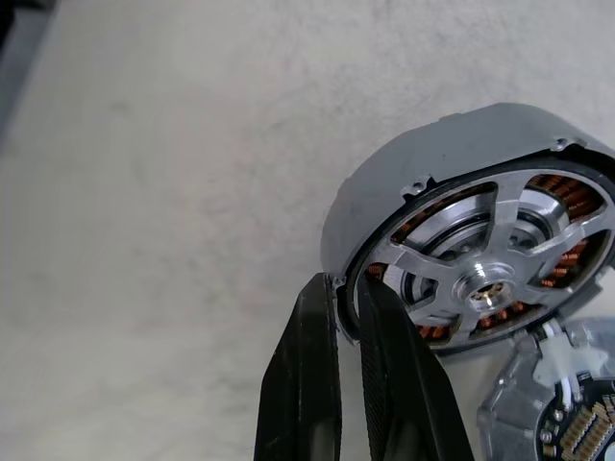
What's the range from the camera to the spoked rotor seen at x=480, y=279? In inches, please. The spoked rotor seen at x=480, y=279 is at a depth of 4.0 in.
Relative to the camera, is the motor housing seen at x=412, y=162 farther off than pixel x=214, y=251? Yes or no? no
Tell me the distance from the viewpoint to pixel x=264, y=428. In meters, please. Relative to the camera, pixel x=264, y=428 sits at a depth of 0.060 m.
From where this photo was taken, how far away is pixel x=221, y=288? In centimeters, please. Looking through the camera, pixel x=221, y=288 is about 15.5 cm away.
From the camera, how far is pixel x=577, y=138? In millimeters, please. Pixel x=577, y=138 has a depth from the camera of 83 mm.
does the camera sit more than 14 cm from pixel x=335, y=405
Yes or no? no
